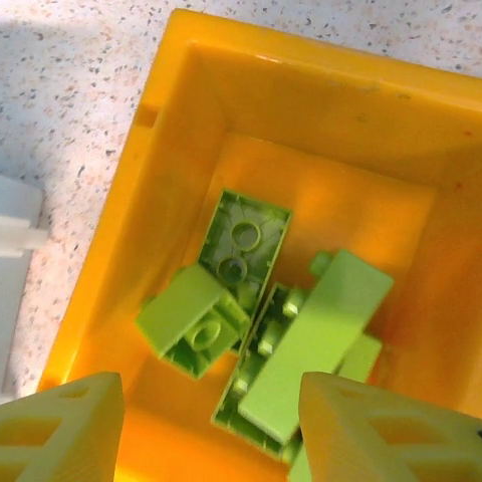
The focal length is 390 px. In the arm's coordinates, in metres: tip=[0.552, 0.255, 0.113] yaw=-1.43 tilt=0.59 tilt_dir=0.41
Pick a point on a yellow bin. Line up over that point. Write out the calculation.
Yellow bin: pixel (303, 70)
Going straight down, the gripper lands at: (239, 347)
Offset right in the picture ≈ 0.025 m
Offset up in the picture ≈ 0.085 m
Picture right, in the arm's axes = (cos(yaw), sin(yaw)) = (cos(-1.43), sin(-1.43)) = (0.140, -0.990)
Picture up, in the arm's axes = (-sin(yaw), cos(yaw)) = (0.990, 0.140)
Move = offset right × picture right + offset up × picture up = 0.025 × (0.140, -0.990) + 0.085 × (0.990, 0.140) = (0.088, -0.013) m
Target = tip + move = (0.552, 0.255) + (0.088, -0.013) = (0.640, 0.242) m
Length of the move = √(0.088² + (-0.013)²) = 0.089 m
Lined up already (within 0.02 m)? 0.089 ≥ 0.02, so no
